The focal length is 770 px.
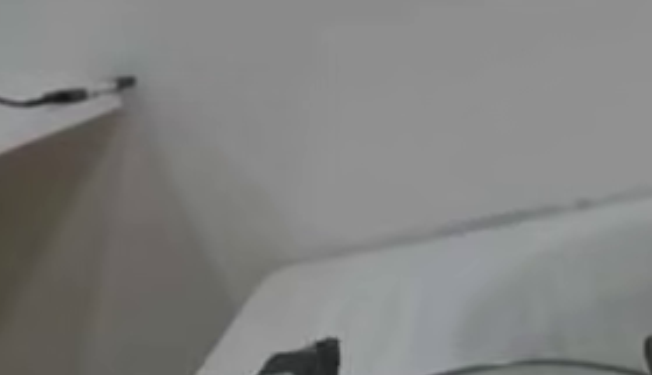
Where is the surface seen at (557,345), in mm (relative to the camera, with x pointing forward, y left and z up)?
(486, -152, -104)

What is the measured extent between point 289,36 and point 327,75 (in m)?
0.050

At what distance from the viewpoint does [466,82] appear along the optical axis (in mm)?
704

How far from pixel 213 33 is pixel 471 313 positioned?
1.196ft

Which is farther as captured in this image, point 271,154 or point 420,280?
point 271,154

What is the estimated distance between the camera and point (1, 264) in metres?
0.863

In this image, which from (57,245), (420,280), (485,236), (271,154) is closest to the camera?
(420,280)

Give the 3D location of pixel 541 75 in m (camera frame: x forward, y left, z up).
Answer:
(0.687, -0.200, 0.104)

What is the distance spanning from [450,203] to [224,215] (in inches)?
8.94

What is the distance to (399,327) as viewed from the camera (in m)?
0.581

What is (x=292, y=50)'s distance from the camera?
73.1cm

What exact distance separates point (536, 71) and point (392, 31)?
0.455 ft

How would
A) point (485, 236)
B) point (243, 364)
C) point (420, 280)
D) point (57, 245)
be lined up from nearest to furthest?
point (243, 364)
point (420, 280)
point (485, 236)
point (57, 245)

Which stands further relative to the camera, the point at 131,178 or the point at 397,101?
the point at 131,178

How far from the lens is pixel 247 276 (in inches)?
31.89

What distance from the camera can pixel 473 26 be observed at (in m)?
0.688

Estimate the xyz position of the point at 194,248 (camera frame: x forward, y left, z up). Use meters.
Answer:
(0.812, 0.129, -0.061)

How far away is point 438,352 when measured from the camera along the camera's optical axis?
52.3 centimetres

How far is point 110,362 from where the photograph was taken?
2.861 feet

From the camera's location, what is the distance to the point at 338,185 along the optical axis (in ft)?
2.495

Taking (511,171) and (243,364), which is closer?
(243,364)

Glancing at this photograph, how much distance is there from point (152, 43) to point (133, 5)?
0.037 meters

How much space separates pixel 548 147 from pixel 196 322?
408 mm
